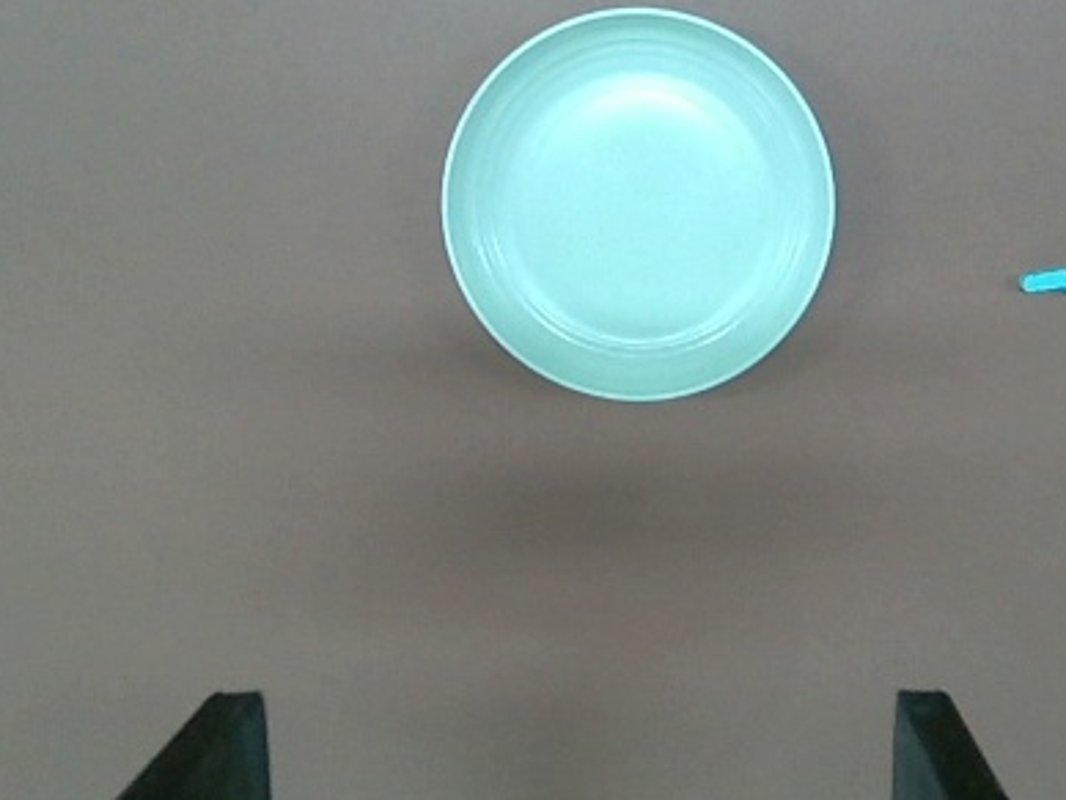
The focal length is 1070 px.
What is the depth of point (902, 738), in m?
0.15
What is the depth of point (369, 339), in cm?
57.4
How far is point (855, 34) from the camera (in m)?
0.54
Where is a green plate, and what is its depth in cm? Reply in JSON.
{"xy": [638, 166], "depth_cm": 55.0}
